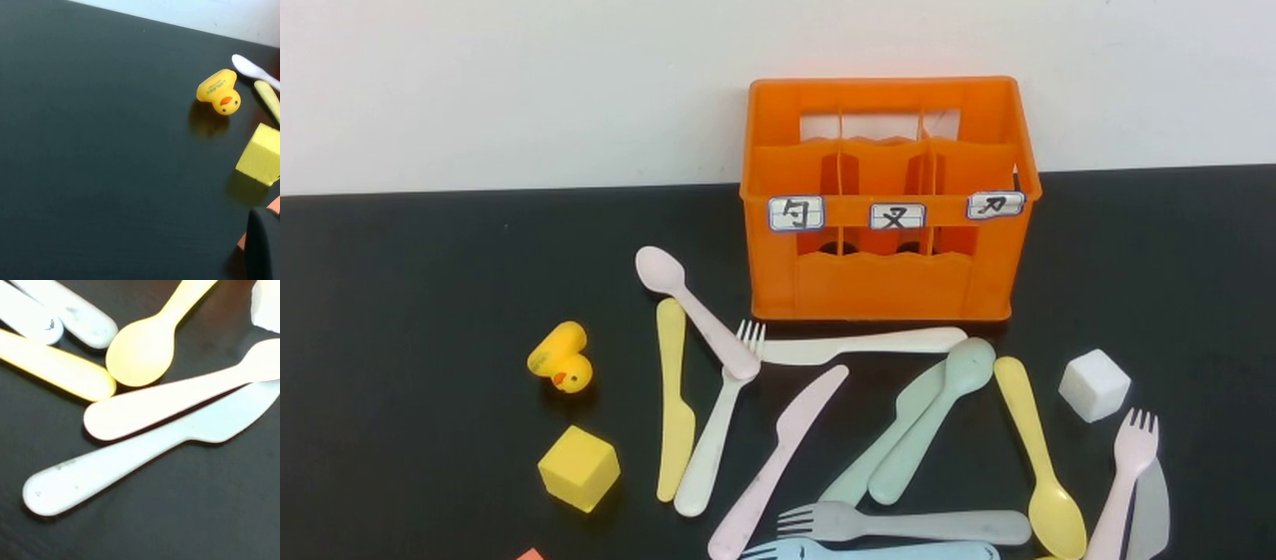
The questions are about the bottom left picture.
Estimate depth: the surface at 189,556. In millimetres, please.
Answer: around 307mm
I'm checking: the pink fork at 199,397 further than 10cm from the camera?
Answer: yes
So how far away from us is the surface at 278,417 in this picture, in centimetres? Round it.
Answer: around 37cm
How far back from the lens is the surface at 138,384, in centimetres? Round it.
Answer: around 34cm
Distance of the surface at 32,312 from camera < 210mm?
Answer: no
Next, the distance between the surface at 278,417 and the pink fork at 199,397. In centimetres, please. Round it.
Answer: around 5cm
